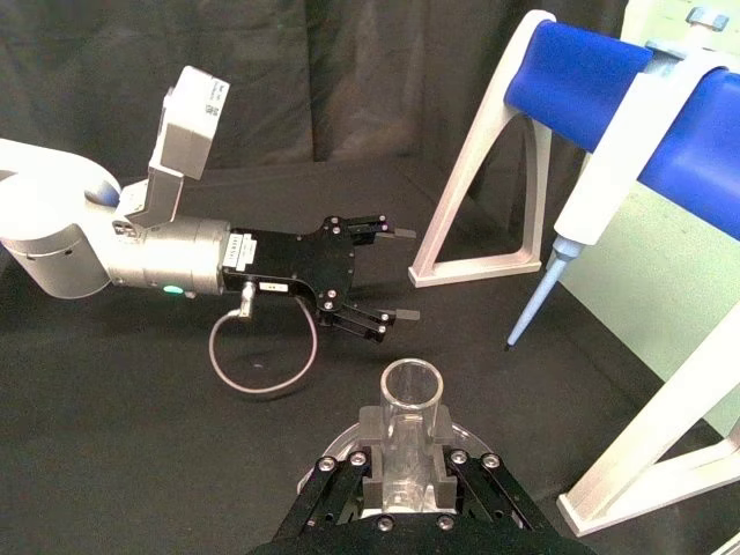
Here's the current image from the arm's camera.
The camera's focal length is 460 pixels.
Query: Estimate the true distance between the spot at (x=498, y=428) and the spot at (x=476, y=475). Roughly is fine.
Result: A straight line from the spot at (x=498, y=428) to the spot at (x=476, y=475) would be 26 cm long.
Query: Let me know the depth of the spot at (x=476, y=475). Roughly is fine.
Result: In camera coordinates, the spot at (x=476, y=475) has a depth of 13 cm.
Query: Range to the spot at (x=582, y=473)? Roughly is fine.
Result: Along the camera's viewing axis, the spot at (x=582, y=473) is 35 cm out.
